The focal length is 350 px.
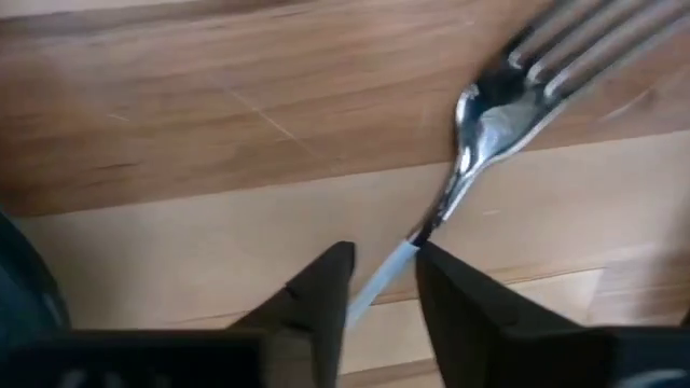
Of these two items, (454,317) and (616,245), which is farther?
(616,245)

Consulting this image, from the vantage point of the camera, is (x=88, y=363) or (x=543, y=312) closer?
(x=88, y=363)

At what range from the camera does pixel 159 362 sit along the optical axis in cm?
3.5

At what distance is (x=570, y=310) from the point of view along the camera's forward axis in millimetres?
118

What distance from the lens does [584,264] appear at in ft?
0.35

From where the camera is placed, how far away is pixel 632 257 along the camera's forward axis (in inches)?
4.18

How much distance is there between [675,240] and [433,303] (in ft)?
0.27

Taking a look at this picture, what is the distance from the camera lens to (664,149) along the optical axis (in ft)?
0.30

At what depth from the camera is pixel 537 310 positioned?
64 mm

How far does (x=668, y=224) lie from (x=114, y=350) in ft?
0.45

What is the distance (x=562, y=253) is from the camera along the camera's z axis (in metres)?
0.10

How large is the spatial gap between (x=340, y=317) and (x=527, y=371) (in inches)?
1.67

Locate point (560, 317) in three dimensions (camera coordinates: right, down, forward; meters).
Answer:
(0.037, 0.022, 0.061)

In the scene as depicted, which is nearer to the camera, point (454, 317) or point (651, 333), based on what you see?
point (651, 333)

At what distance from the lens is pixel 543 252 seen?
104 millimetres

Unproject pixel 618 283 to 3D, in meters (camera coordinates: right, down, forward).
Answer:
(0.087, 0.029, 0.112)

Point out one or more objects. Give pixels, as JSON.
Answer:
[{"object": "fork", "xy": [507, 102]}]

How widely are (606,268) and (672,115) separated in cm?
4.7
